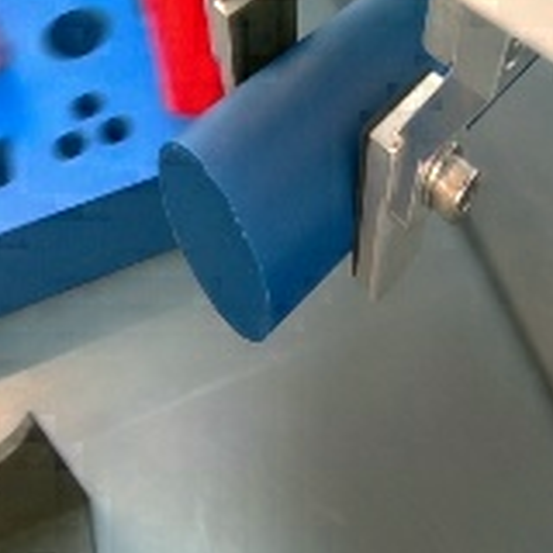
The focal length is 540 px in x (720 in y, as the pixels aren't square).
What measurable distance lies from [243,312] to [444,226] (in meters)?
0.256

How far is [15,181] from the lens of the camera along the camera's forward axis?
0.311 metres

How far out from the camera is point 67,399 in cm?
30.3

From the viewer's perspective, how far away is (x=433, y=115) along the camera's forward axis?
103mm

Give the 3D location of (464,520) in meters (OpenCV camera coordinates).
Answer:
(0.095, 0.092, 0.265)

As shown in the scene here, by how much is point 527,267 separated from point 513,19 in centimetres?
27.1

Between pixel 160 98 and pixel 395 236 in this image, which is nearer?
pixel 395 236

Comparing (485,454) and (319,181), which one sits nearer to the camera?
(319,181)

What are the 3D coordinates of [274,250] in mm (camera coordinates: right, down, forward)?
(0, -4, 109)

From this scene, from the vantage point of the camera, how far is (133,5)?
38.4 centimetres

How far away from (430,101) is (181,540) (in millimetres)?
219

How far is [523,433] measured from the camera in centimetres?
28.4

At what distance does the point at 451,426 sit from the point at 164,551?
0.158 metres

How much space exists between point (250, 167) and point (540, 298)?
0.248 m

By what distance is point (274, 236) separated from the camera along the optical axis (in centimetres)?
10.8

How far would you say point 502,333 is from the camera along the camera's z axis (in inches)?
12.30

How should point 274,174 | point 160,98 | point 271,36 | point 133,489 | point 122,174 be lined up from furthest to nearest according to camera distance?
point 160,98 > point 122,174 > point 133,489 > point 271,36 > point 274,174

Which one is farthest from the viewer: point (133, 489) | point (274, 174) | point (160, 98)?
point (160, 98)

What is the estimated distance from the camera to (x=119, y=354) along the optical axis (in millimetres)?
315

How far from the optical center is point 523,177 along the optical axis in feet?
1.042

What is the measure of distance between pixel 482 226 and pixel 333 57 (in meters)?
0.243

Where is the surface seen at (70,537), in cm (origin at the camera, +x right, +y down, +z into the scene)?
(-10.0, 9.6, 26.2)
